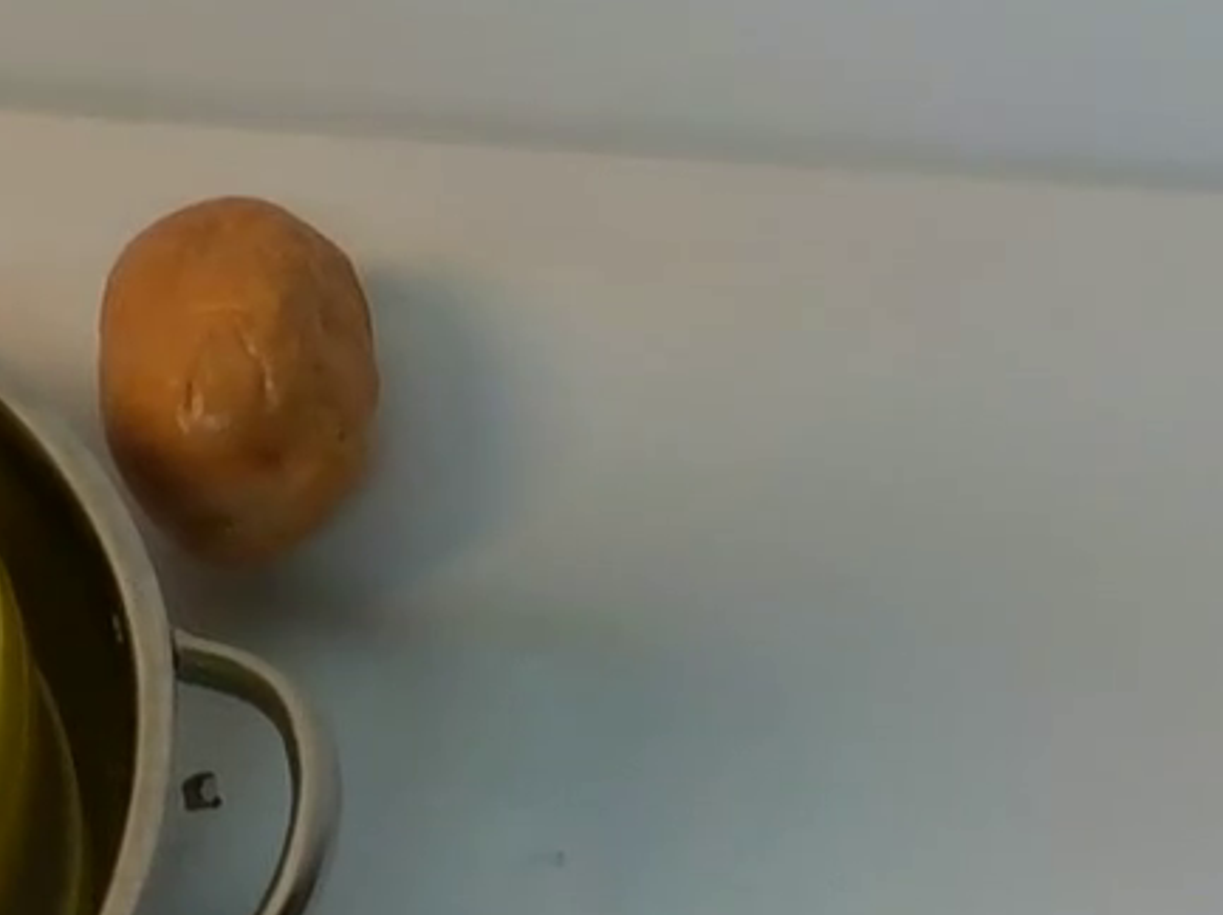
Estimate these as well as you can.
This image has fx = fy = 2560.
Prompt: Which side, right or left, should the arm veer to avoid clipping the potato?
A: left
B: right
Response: B

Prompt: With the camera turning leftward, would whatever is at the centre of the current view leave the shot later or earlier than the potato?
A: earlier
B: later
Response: A

